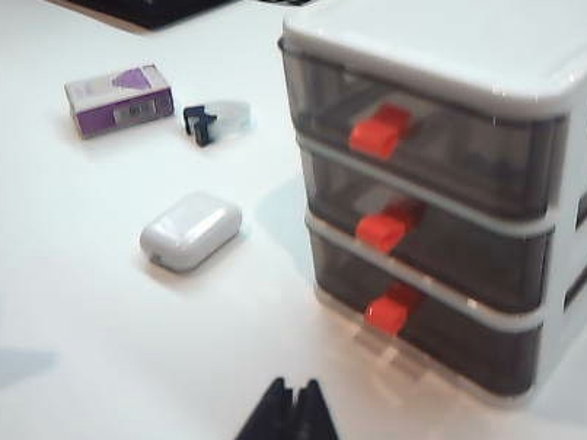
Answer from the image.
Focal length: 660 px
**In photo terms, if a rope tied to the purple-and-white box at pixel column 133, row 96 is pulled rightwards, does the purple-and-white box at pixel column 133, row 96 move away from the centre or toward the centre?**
Toward the centre

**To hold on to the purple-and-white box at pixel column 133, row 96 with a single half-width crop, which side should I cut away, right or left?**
Right

